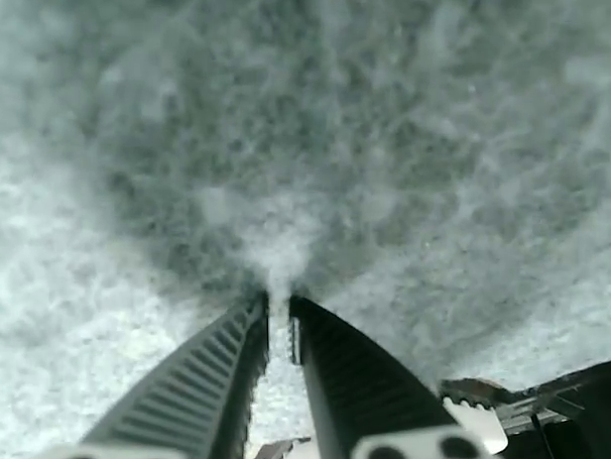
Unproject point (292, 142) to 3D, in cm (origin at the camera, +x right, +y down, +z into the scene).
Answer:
(-0.3, -1.8, 9.5)

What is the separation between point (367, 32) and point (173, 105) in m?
0.04

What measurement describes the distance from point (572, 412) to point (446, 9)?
0.23 metres

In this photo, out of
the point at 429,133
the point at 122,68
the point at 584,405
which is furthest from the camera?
the point at 584,405

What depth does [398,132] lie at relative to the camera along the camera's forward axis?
0.10 m

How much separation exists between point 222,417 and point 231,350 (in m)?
0.02

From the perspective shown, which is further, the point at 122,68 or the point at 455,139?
the point at 455,139

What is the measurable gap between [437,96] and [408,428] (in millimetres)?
64

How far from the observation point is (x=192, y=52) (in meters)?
0.08

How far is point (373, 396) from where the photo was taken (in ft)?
0.29

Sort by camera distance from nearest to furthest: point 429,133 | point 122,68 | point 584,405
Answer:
point 122,68 < point 429,133 < point 584,405

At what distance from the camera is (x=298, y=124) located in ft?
0.30

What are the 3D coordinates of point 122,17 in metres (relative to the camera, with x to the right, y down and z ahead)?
(-0.028, -0.033, 0.071)

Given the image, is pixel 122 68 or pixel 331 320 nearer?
pixel 122 68

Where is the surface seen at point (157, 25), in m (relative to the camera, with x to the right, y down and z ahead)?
(-0.023, -0.032, 0.073)

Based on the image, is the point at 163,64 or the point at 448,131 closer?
the point at 163,64

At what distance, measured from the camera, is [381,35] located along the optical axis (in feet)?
0.27

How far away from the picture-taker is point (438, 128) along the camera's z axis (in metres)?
0.10

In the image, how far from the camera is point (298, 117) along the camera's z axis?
0.298 feet

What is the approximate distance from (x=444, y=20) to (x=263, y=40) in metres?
0.03

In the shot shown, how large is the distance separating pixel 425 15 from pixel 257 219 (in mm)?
55

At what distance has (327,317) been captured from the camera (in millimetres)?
118

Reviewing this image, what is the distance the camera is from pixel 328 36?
0.08m
